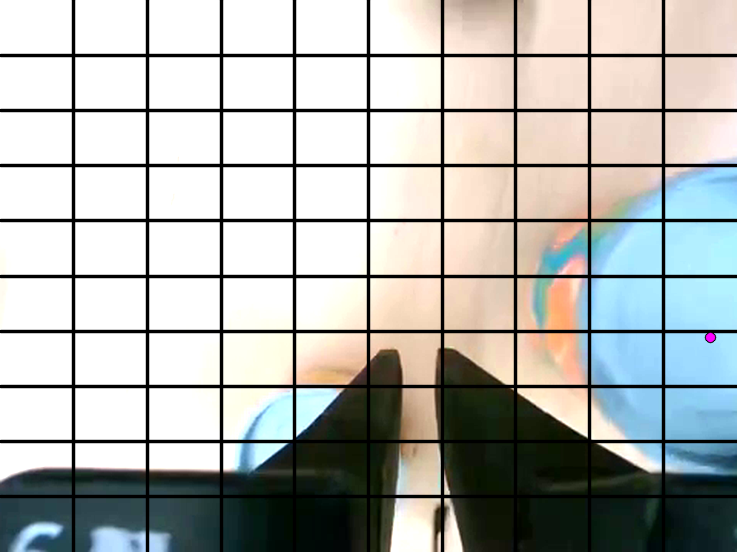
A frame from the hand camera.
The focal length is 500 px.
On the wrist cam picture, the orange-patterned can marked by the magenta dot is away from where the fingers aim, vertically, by 0.9 cm up.
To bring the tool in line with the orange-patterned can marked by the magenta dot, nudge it right.
